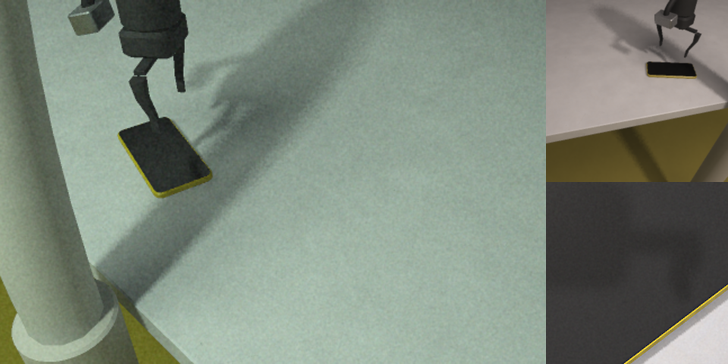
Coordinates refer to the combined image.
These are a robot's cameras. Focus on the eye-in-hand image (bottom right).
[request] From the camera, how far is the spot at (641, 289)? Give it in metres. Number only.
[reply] 0.159
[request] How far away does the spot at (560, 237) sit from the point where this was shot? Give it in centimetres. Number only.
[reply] 15.2
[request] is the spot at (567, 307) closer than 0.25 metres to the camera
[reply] Yes
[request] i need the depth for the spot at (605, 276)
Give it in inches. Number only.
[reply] 6.2
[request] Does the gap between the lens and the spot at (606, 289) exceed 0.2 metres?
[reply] No
